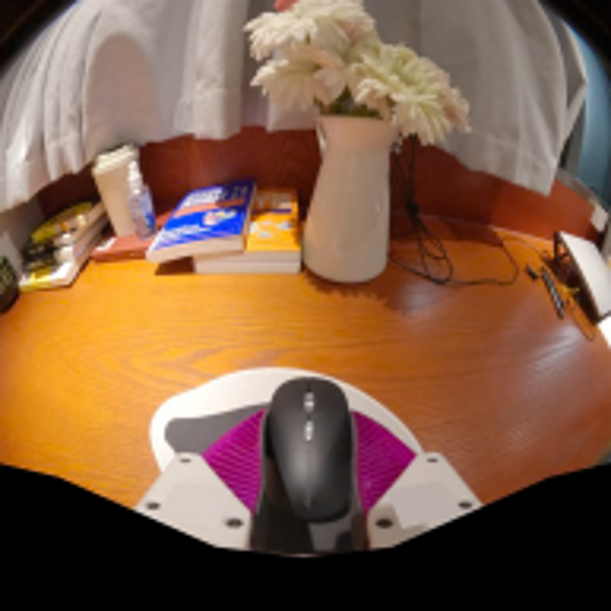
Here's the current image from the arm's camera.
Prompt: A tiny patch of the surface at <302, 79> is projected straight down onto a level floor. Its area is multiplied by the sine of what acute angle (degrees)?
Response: 5 deg

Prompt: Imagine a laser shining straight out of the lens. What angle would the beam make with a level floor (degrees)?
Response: 46 deg

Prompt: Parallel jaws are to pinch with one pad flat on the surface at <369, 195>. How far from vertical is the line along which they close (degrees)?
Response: 82 deg

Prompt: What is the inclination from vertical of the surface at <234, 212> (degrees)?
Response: 83 deg

